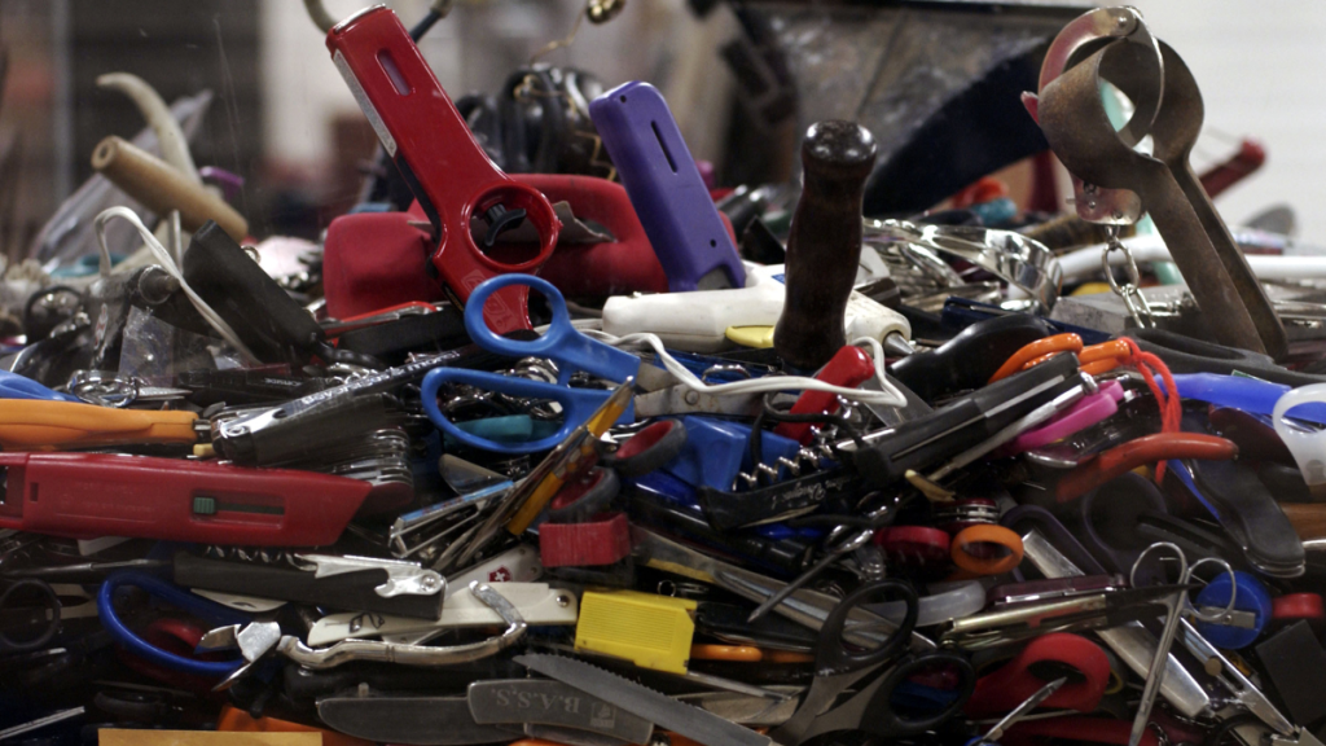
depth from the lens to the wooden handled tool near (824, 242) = 0.492 meters.
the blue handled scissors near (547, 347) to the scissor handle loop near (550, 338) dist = 0.004 meters.
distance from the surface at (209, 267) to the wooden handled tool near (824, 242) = 0.281 meters.
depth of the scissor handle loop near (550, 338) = 0.496 meters.
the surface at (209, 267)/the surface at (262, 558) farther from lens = The surface at (209, 267).
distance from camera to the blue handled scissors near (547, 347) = 0.496 meters.
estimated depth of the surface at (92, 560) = 0.478 meters.
